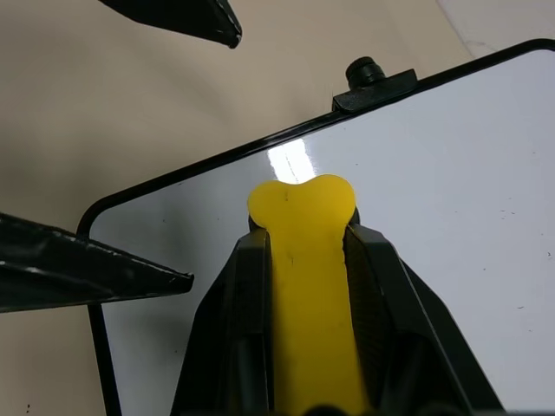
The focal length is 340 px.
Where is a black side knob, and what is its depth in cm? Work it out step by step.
Location: (362, 73)
Opposite edges: (347, 78), (378, 65)
Size in the image = √((378 - 347)² + (78 - 65)²) = 34 px
Actual size ≈ 1.2 cm
Distance = focal length × actual size / size in the image = 340 × 1.2 / 34 = 12.0 cm
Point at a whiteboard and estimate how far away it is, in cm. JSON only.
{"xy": [447, 166], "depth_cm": 11.6}
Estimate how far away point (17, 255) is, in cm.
5.8
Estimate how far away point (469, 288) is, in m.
0.103
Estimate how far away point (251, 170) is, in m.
0.122
